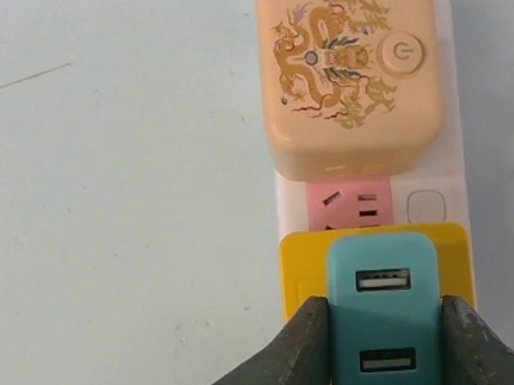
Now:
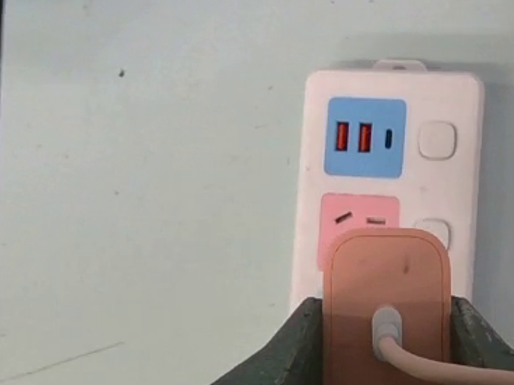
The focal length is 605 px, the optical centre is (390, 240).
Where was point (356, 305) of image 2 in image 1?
moved
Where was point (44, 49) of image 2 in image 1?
out of view
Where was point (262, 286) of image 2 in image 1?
out of view
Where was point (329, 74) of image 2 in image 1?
out of view
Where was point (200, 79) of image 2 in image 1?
out of view
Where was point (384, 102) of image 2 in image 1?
out of view
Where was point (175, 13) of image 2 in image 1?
out of view
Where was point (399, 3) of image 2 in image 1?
out of view
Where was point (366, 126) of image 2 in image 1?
out of view
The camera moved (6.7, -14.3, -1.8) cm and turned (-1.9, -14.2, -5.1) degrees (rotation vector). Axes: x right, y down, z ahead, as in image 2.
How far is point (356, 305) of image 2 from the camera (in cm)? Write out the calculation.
In image 1: it moved, so can't triangulate
Depth by eye ≈ 12.6 cm
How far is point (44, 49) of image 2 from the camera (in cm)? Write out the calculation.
In image 1: out of view, so can't triangulate
Depth by eye ≈ 30.6 cm
